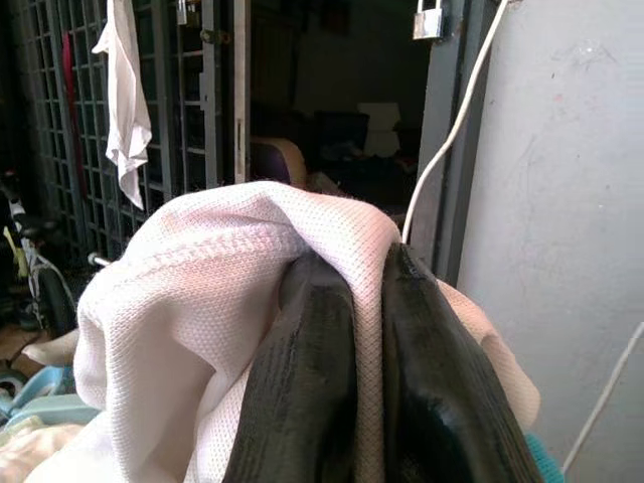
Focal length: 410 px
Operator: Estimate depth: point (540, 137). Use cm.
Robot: approximately 65.7 cm
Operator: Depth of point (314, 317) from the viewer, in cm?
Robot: approximately 6.3 cm
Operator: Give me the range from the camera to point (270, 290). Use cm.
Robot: approximately 8.6 cm
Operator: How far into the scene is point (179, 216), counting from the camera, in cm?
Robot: approximately 9.3 cm
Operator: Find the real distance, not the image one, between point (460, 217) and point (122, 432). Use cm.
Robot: approximately 72.8 cm
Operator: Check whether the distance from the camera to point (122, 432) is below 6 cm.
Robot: no
